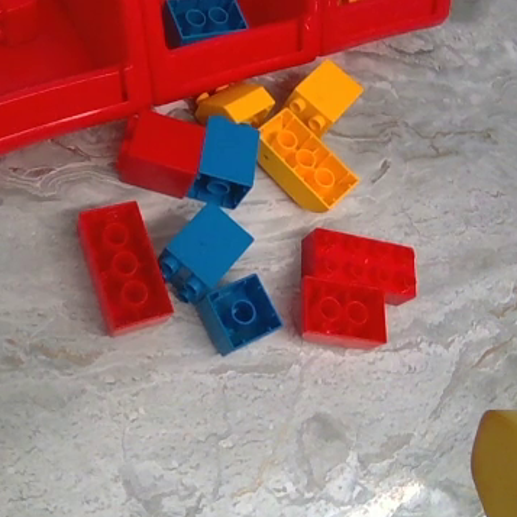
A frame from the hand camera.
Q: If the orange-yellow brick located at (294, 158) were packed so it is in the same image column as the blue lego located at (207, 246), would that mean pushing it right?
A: No.
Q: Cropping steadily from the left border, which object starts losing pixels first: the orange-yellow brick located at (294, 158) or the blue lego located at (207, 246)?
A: The blue lego.
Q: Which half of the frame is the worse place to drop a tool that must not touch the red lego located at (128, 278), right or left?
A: Left.
